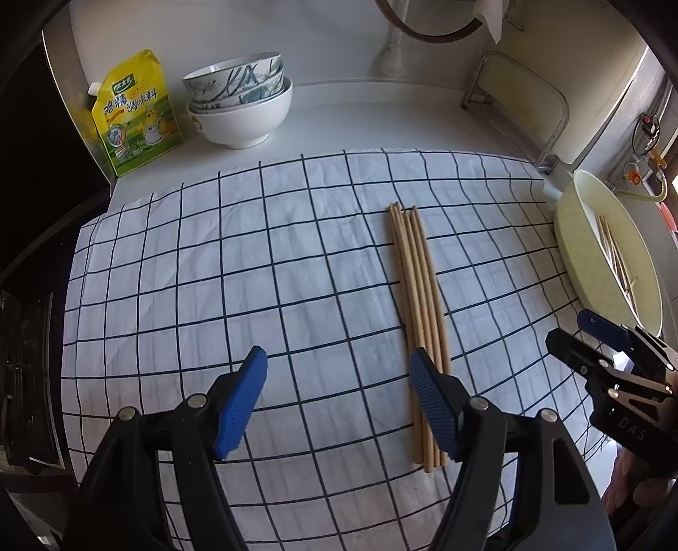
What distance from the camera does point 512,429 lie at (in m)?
0.061

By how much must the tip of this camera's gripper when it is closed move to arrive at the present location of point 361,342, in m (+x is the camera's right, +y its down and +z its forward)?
(0.017, 0.007, 0.053)

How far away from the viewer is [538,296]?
211 mm

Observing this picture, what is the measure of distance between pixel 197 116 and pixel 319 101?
0.670 ft

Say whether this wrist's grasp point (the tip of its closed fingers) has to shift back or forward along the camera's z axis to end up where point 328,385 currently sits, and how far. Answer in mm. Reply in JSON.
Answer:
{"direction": "forward", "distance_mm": 39}

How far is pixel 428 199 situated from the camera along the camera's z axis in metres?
0.249

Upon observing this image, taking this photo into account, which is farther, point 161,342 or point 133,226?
point 133,226

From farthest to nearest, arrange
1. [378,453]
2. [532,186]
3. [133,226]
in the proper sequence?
[532,186] → [133,226] → [378,453]

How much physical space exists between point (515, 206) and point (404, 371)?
0.841 feet

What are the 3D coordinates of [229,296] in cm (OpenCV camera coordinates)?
(-8.5, 0.9, 19.1)

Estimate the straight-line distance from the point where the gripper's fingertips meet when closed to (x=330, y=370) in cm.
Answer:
5.0

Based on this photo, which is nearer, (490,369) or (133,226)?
(490,369)

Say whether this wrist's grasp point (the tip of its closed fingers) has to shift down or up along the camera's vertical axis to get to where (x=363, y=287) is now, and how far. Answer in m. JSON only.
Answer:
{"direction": "up", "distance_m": 0.032}

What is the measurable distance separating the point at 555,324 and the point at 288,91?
37.9cm

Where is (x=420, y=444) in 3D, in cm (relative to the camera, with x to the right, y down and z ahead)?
(5.8, 11.2, 15.0)

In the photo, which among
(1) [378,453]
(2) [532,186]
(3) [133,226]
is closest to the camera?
(1) [378,453]

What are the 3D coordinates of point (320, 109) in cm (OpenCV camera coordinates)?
(-2.5, -26.0, 32.3)

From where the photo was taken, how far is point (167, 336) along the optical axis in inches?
6.79

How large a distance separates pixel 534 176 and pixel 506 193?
7.1cm

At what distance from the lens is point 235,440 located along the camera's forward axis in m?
0.071

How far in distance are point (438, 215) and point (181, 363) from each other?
266 mm

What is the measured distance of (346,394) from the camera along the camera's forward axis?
167 mm

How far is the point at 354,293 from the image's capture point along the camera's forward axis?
0.652 feet

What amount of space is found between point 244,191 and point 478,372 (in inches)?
10.37

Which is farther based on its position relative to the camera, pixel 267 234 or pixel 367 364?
pixel 267 234

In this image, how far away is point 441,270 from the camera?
21.5 centimetres

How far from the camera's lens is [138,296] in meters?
0.182
